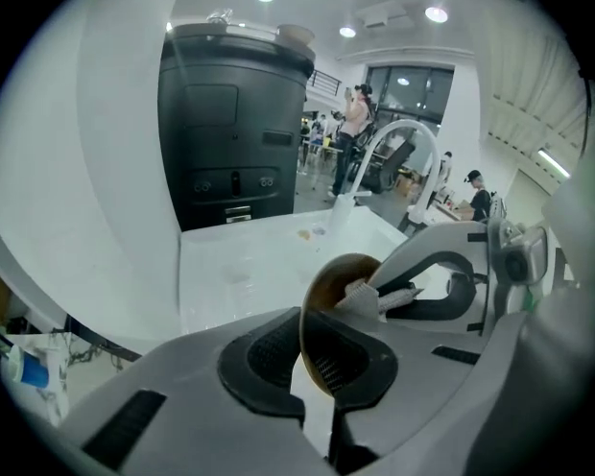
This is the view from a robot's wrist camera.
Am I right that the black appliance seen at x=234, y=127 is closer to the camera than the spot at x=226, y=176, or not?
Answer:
Yes
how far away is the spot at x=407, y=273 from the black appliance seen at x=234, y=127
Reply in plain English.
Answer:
Straight-line distance, the black appliance seen at x=234, y=127 to the spot at x=407, y=273: 510 millimeters.
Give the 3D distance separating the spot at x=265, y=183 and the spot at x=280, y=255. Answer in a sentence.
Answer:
From the spot at x=265, y=183 to the spot at x=280, y=255 it is 301 millimeters.
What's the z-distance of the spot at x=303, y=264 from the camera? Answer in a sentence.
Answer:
The estimated depth of the spot at x=303, y=264 from the camera is 387 millimeters.
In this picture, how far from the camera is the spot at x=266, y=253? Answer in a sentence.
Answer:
Along the camera's viewing axis, the spot at x=266, y=253 is 355 millimeters out.
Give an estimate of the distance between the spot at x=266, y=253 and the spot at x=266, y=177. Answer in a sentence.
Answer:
The distance from the spot at x=266, y=253 to the spot at x=266, y=177 is 306 millimeters.
